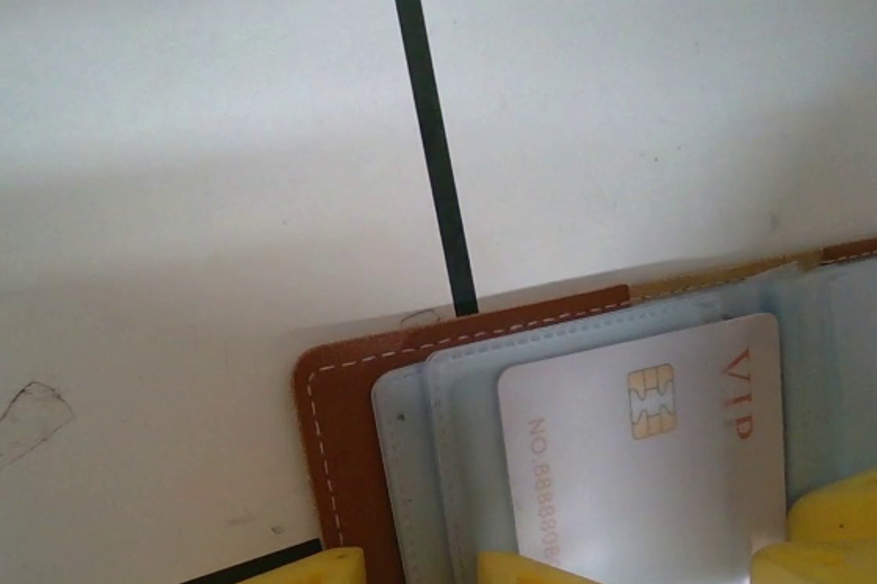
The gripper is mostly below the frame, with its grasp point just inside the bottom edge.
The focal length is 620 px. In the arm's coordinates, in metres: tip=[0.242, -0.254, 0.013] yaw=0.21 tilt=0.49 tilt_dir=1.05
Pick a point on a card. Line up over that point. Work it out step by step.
Card: at (644, 443)
Going straight down, the gripper lands at: (419, 579)
Offset right in the picture ≈ 0.037 m
Offset up in the picture ≈ 0.020 m
Picture right, in the arm's axes = (cos(yaw), sin(yaw)) = (cos(0.21), sin(0.21)) = (0.978, 0.208)
Picture up, in the arm's axes = (-sin(yaw), cos(yaw)) = (-0.208, 0.978)
Move = offset right × picture right + offset up × picture up = 0.037 × (0.978, 0.208) + 0.020 × (-0.208, 0.978) = (0.032, 0.027) m
New position = tip + move = (0.242, -0.254) + (0.032, 0.027) = (0.274, -0.227) m
Length of the move = √(0.032² + 0.027²) = 0.042 m
Lined up before the move (within 0.02 m)? 0.042 ≥ 0.02, so no
